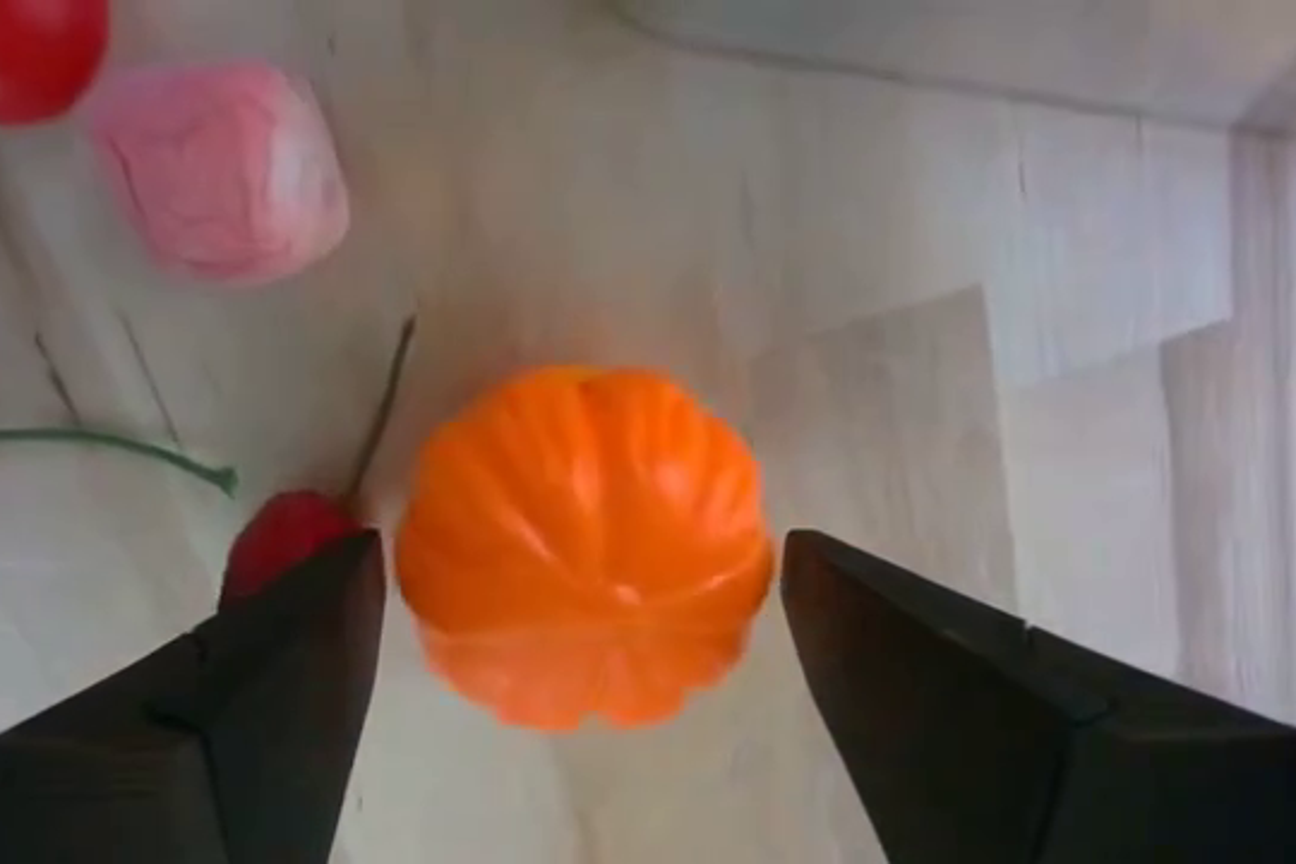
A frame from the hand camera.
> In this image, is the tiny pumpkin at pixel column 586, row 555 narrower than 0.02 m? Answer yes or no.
No.
